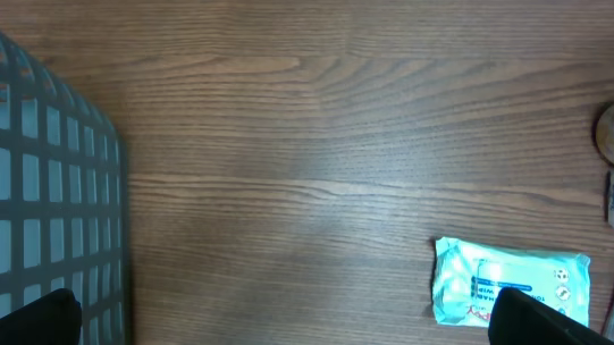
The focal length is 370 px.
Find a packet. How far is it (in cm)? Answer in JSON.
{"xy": [480, 269], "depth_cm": 31.2}
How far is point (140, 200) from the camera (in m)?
0.367
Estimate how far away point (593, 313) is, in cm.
32.3
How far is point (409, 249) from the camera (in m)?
0.341
